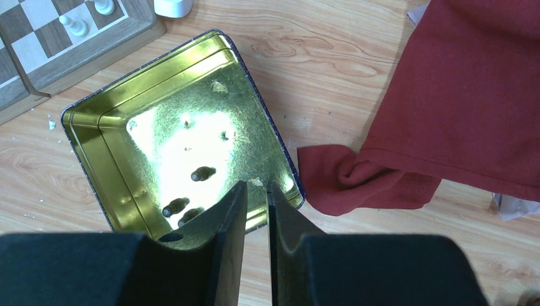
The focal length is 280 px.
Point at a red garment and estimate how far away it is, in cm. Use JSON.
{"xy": [454, 132], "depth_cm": 21.4}
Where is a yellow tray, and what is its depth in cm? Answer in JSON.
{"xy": [179, 118], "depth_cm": 28.7}
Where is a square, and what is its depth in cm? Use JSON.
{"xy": [38, 13], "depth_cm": 27.0}
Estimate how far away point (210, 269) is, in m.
0.057
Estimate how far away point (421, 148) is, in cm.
21.8
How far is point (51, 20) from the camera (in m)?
0.270
